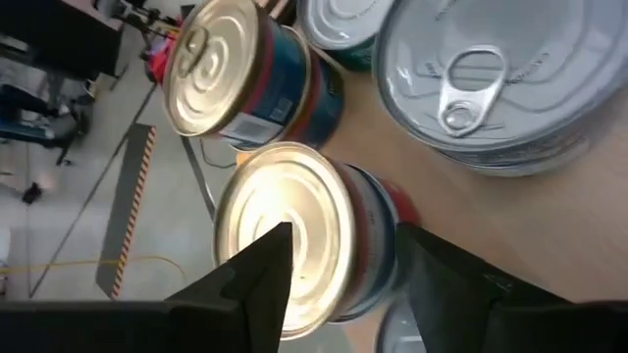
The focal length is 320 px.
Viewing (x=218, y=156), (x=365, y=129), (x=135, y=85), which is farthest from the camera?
(x=135, y=85)

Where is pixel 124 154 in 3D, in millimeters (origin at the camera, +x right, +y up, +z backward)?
(-1664, 217, -2722)

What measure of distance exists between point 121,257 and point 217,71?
111.56 inches

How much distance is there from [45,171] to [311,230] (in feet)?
16.509

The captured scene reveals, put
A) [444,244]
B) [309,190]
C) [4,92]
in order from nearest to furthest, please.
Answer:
[444,244] < [309,190] < [4,92]

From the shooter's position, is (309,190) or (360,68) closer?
(309,190)

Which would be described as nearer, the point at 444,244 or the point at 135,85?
the point at 444,244

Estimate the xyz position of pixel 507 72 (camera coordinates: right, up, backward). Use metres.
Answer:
(0.059, 0.033, -0.098)

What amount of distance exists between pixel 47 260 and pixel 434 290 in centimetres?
461.3

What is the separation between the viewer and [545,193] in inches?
5.47

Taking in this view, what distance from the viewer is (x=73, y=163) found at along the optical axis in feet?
11.365

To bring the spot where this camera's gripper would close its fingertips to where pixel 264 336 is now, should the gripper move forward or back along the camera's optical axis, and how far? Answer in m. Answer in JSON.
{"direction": "back", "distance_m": 0.040}

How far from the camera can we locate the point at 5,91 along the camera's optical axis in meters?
3.071

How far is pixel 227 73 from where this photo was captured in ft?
0.528

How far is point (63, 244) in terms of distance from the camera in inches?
129.14

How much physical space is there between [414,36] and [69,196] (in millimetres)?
4228

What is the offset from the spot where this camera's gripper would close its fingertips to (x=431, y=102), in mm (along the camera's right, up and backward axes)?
(31, 47, -3)

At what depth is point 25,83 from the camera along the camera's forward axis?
330.2cm

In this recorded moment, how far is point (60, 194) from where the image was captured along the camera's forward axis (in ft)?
11.600

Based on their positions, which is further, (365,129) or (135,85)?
(135,85)

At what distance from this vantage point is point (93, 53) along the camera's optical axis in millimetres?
2996

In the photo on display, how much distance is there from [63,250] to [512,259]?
4193mm

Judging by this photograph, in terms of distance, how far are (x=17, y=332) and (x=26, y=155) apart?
214.15 inches

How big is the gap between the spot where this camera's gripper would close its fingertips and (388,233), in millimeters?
34

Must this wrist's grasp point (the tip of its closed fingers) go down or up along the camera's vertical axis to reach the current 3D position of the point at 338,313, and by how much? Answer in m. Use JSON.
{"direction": "down", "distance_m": 0.033}

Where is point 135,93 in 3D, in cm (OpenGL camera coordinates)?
(-158.8, 75.4, -276.4)

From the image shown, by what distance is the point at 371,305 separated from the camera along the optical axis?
0.139 meters
